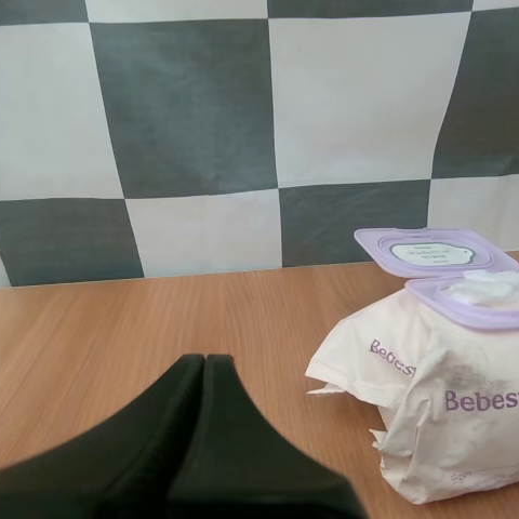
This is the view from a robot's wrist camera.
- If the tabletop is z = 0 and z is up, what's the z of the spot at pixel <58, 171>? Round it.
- 13 centimetres.
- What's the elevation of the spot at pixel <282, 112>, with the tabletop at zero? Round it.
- 17 centimetres.
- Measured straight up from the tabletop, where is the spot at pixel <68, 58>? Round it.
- 23 centimetres.
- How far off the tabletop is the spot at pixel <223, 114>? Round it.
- 17 centimetres.
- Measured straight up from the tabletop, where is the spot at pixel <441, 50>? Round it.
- 21 centimetres.
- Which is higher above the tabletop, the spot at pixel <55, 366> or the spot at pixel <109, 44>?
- The spot at pixel <109, 44>.
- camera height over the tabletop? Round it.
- 23 centimetres.
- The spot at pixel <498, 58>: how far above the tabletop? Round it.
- 20 centimetres.
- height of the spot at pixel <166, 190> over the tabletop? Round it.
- 10 centimetres.
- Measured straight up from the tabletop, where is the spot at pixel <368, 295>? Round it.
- 0 centimetres.
